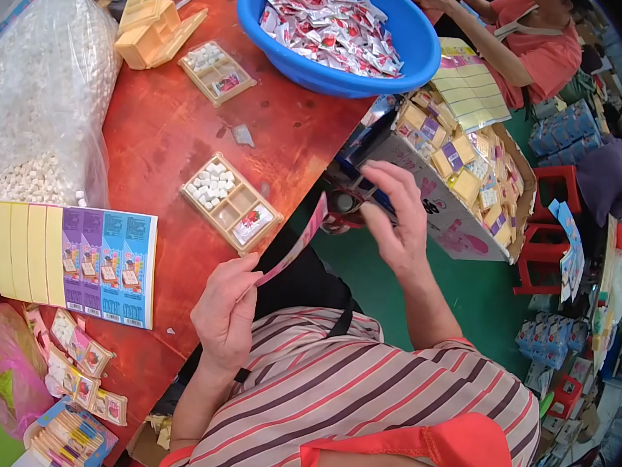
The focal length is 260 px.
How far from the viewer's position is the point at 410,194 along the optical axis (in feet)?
0.832

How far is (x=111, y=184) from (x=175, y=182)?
11.9 cm

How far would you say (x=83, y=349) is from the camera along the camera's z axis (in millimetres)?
275

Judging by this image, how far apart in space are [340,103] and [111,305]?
19.29 inches

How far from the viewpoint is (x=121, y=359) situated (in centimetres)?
30.6

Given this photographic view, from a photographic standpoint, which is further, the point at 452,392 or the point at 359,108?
the point at 359,108

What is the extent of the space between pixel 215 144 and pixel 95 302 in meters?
0.318

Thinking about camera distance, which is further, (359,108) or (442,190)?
(442,190)

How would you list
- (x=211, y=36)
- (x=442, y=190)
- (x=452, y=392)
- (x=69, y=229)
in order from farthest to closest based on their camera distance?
(x=442, y=190)
(x=211, y=36)
(x=69, y=229)
(x=452, y=392)

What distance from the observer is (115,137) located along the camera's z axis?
0.321 meters

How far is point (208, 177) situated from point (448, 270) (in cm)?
149.7

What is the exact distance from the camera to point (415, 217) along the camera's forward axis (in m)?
0.250

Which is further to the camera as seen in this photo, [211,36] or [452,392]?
[211,36]

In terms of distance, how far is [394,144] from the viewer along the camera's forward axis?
1.882 feet

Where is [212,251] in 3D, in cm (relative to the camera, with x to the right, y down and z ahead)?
(-13.9, 2.5, 34.6)

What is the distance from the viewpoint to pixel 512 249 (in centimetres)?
61.5

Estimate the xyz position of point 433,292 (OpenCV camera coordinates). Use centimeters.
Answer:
(16.0, 7.3, 30.1)

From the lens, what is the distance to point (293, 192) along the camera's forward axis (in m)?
0.370

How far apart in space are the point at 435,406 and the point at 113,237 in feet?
1.469

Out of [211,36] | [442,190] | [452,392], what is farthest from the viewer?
[442,190]

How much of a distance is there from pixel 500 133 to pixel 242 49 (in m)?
0.790

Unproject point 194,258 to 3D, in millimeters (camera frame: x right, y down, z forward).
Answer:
(-165, 35, 339)

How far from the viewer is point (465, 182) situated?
1.861 feet
